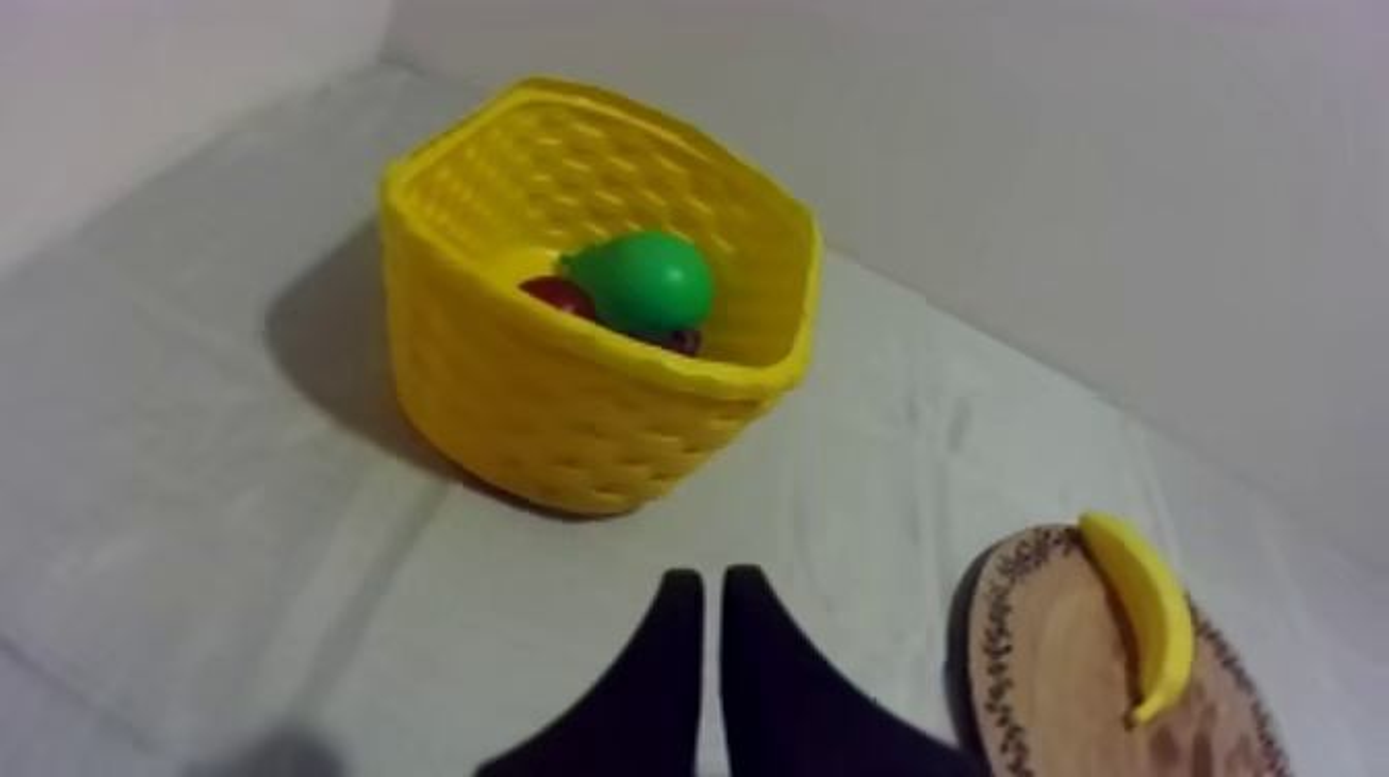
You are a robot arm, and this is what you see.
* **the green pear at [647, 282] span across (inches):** 2.6
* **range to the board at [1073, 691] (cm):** 37.1
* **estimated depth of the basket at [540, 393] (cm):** 28.8
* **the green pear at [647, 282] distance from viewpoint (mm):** 406
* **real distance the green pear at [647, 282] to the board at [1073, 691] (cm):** 31.4
